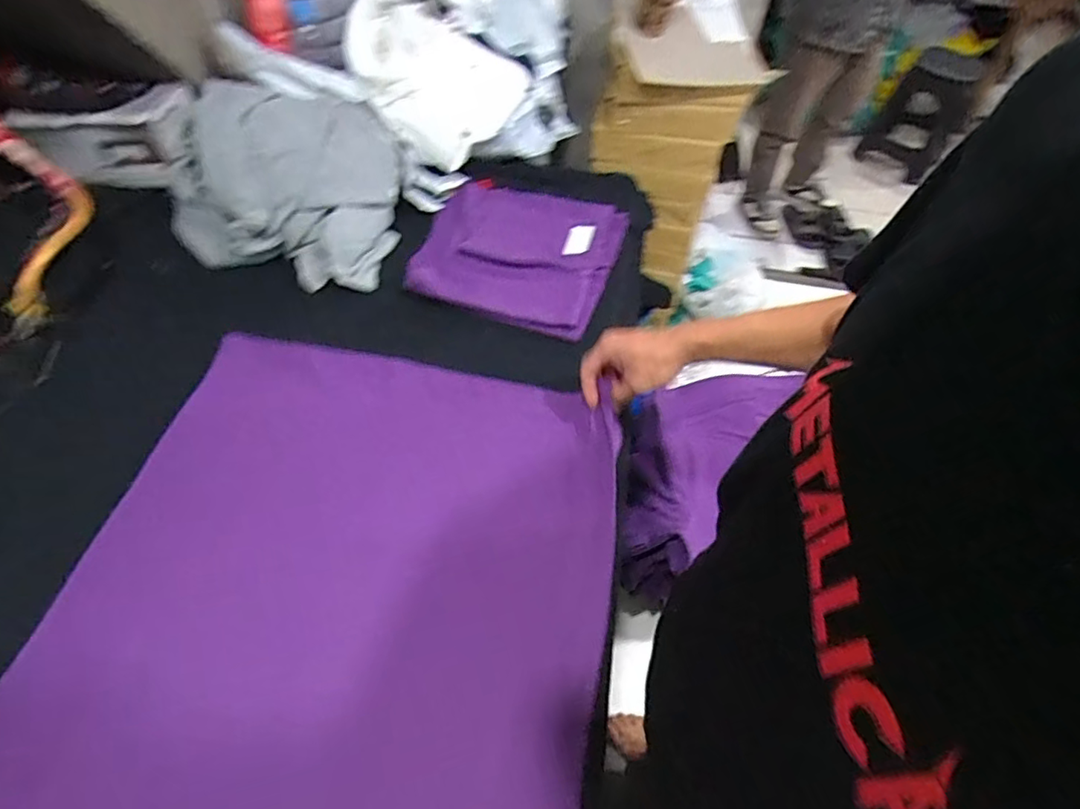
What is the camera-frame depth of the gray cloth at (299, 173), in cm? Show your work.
Opposite edges: (171, 184), (401, 184)
True span across the line of sight ≈ 34.3 cm
Apparent span = 401 − 171 = 230 px
Focal length ≈ 590 px
Distance from the camera = focal length × true span / apparent span = 590 × 34.3 / 230 = 88.0 cm
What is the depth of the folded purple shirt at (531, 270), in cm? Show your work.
Opposite edges: (431, 225), (606, 283)
True span across the line of sight ≈ 28.4 cm
Apparent span = √((606 − 431)² + (283 − 225)²) = 184 px
Distance from the camera = focal length × true span / apparent span = 590 × 28.4 / 184 = 91.1 cm
